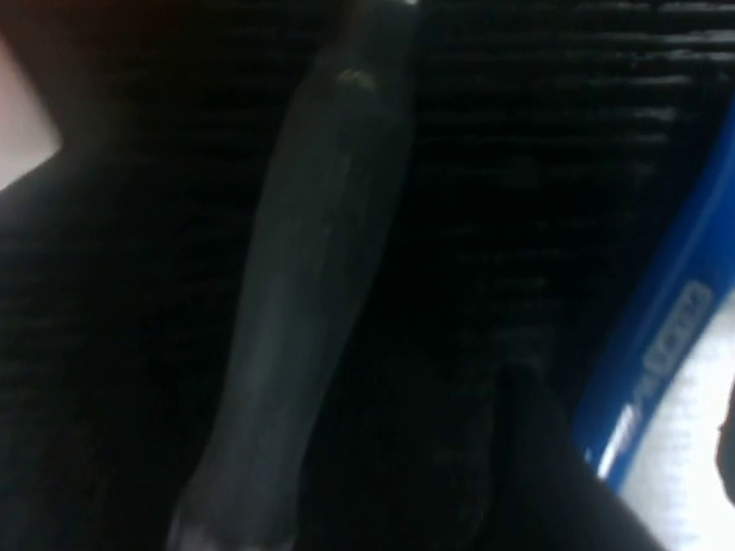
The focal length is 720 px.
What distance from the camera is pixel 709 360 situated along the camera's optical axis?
0.431ft

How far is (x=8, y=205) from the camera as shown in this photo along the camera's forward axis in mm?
119

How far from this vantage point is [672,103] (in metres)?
0.120

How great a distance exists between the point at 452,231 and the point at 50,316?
0.233 feet

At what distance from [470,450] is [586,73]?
7.0cm

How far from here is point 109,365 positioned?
0.416 feet

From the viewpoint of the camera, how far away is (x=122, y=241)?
0.121 metres

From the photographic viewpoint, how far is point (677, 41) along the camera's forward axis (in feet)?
0.387

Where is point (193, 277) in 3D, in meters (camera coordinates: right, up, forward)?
(-0.030, 0.000, 0.123)

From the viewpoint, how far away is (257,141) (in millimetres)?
118

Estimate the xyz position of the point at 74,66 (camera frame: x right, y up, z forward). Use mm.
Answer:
(-46, 33, 114)

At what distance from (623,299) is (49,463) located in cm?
10.7

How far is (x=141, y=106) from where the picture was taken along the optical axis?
11.6 centimetres

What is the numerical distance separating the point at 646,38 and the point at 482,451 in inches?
3.02

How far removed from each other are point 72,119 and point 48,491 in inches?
2.66

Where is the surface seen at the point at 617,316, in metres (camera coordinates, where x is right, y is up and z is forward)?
(0.045, -0.007, 0.129)

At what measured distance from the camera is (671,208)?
0.125m
